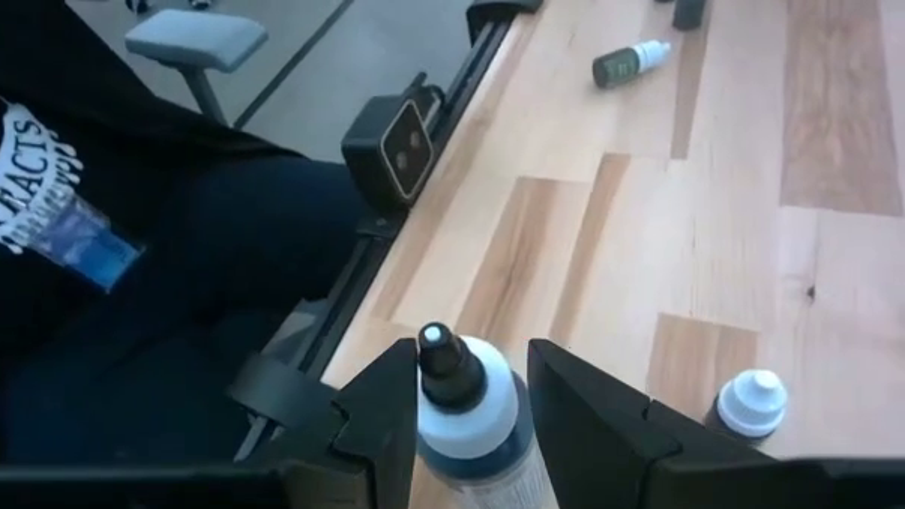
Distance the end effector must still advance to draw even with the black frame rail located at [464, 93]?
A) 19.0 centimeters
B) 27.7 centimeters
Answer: B
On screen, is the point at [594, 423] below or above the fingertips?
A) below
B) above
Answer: A
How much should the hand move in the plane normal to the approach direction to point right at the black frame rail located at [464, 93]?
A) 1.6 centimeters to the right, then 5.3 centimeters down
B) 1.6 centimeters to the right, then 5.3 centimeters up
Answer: B
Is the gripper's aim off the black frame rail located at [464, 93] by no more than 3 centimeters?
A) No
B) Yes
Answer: A
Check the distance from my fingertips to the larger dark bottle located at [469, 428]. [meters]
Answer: 0.018 meters.
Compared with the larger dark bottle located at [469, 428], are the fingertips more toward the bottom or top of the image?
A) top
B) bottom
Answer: A
